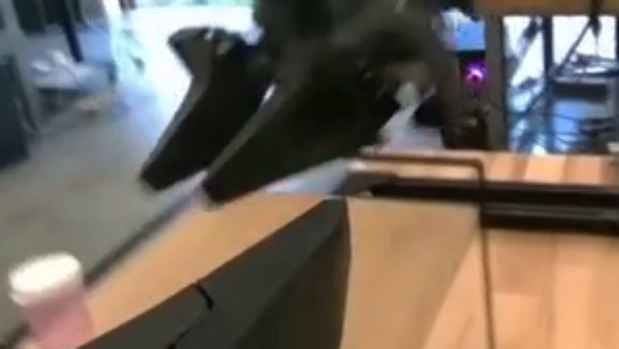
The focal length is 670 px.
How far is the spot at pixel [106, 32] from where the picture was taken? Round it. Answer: Approx. 490 cm
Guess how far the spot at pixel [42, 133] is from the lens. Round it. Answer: Approx. 381 cm
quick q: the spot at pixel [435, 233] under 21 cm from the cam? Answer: No
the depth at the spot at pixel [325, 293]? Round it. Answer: Approx. 9 cm
